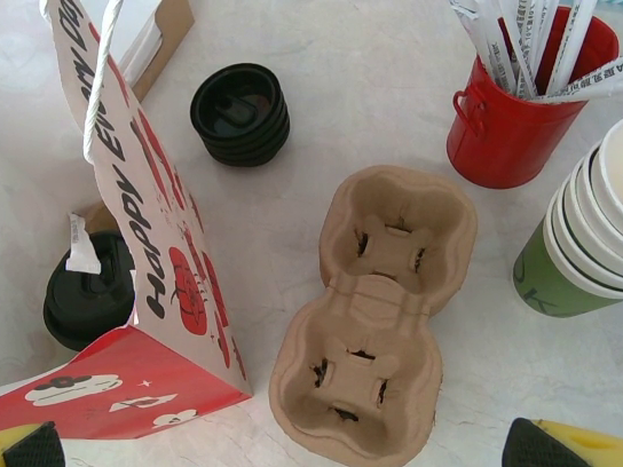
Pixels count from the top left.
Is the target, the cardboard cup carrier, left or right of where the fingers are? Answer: right
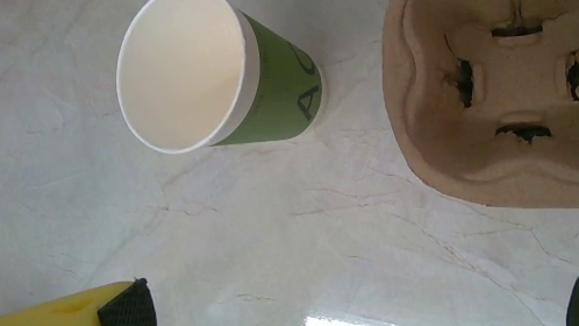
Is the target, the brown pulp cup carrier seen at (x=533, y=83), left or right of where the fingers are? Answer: right
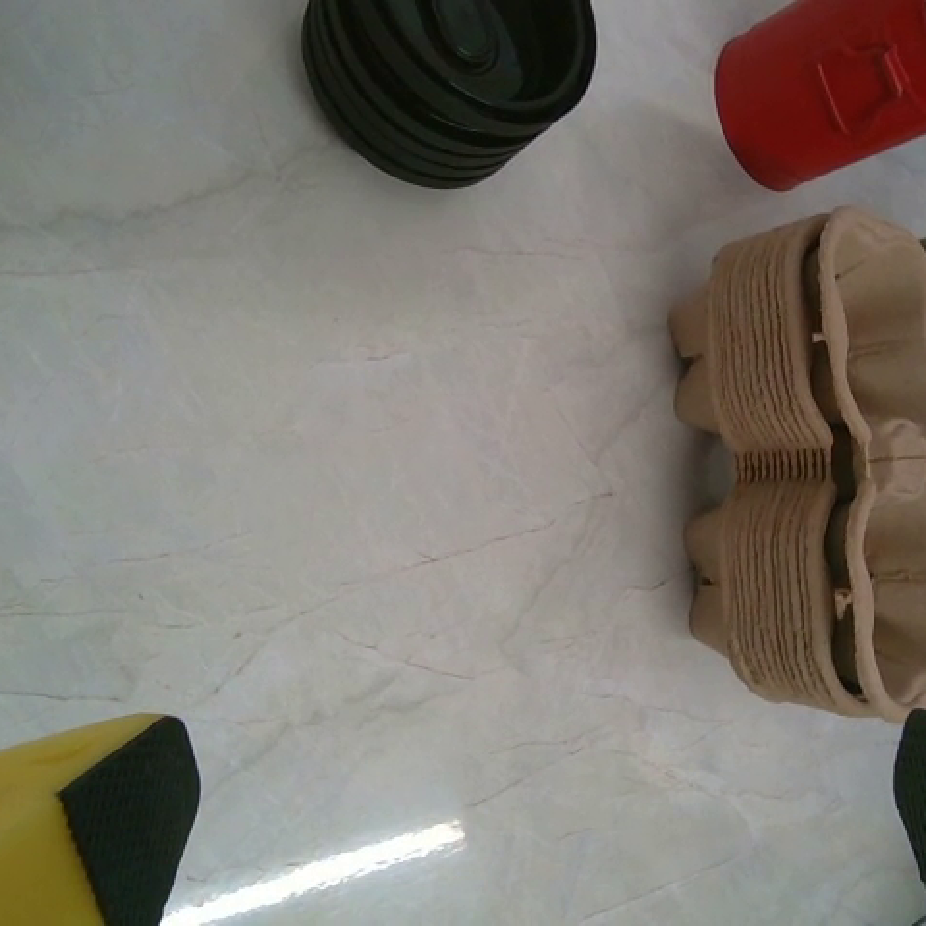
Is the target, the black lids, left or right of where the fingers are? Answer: left
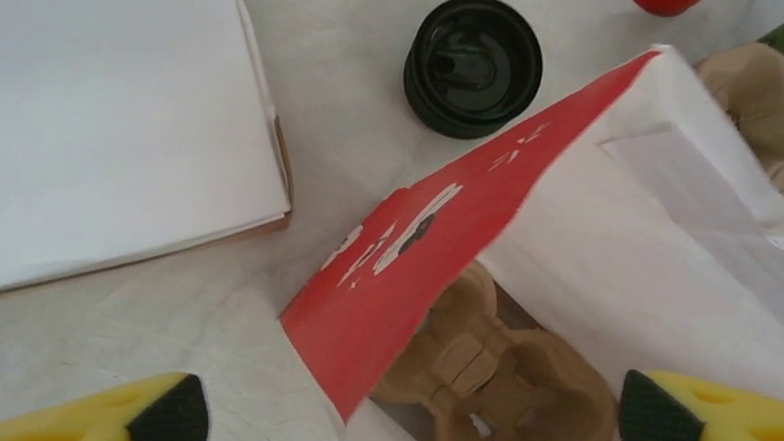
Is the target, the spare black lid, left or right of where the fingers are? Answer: right
